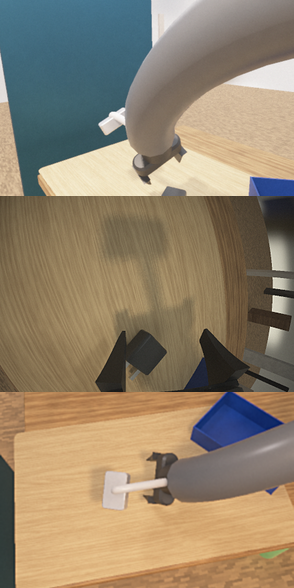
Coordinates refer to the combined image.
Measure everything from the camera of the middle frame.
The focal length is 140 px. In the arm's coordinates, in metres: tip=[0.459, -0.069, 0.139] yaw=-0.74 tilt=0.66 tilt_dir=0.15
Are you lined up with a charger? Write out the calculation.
Charger: pixel (144, 353)
Where the gripper would land if it went straight down: (137, 322)
Gap right in the image ≈ -0.005 m (as if seen from straight overhead; perspective puts the point's pixel right of the landing spot)
Gap up in the image ≈ -0.032 m
Image right, in the arm's axes = (cos(yaw), sin(yaw)) = (cos(-0.74), sin(-0.74)) = (0.738, -0.674)
Image up, in the arm's axes = (-sin(yaw), cos(yaw)) = (0.674, 0.738)
Move = gap right * image right + gap up * image up = -0.005 * (0.738, -0.674) + (-0.032) * (0.674, 0.738) = (-0.025, -0.020) m
New position = tip + move = (0.459, -0.069) + (-0.025, -0.020) = (0.434, -0.089) m
Distance to move = sqrt((-0.025)^2 + (-0.020)^2) = 0.032 m
Lined up (within 0.02 m)? 0.032 >= 0.02, so no
